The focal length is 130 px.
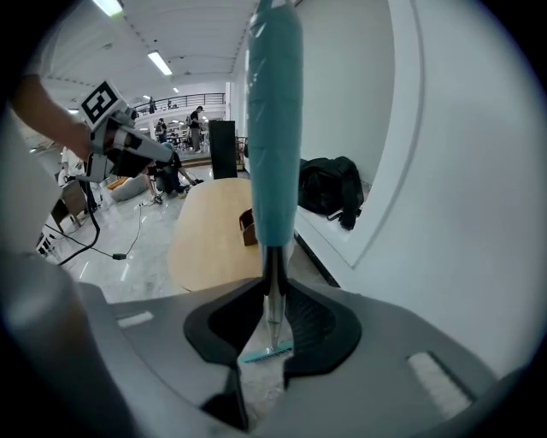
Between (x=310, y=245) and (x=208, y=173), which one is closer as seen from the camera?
(x=310, y=245)

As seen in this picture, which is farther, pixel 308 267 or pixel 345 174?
pixel 308 267

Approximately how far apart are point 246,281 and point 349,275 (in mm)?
705

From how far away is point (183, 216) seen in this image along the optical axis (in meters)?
0.59

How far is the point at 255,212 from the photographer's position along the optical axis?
3.33 inches

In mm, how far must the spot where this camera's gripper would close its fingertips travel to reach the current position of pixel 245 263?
320

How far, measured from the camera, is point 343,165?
573 millimetres

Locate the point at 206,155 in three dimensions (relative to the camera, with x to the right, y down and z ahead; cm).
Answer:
(-222.5, -196.4, 356.3)

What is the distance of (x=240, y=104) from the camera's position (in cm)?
265.6

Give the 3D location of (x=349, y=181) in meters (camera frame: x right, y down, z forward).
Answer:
(0.359, -0.175, 0.577)

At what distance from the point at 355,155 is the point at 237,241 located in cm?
79.3

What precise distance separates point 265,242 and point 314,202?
691 mm

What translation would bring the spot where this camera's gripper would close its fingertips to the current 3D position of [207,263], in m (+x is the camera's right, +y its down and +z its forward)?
(-0.221, 0.101, 0.274)

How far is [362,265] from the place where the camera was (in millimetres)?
518

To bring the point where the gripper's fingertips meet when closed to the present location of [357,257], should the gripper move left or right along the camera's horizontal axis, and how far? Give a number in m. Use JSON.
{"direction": "right", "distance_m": 0.388}

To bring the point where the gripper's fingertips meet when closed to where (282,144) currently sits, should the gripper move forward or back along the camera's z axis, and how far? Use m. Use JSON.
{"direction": "back", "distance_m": 0.038}

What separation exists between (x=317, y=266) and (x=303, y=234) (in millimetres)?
262

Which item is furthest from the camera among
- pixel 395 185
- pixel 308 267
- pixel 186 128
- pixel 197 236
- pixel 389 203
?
pixel 186 128

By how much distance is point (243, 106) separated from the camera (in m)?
2.68

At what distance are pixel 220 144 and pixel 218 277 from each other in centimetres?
202.0

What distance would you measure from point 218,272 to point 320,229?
24.57 inches

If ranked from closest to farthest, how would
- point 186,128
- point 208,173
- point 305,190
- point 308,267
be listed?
point 305,190, point 308,267, point 208,173, point 186,128

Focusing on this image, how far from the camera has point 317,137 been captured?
0.90 metres

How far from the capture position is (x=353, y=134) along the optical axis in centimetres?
62.2

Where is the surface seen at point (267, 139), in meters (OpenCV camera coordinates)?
(-0.005, -0.044, 0.066)

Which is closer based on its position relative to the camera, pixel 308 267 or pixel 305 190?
pixel 305 190

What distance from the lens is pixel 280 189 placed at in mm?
75
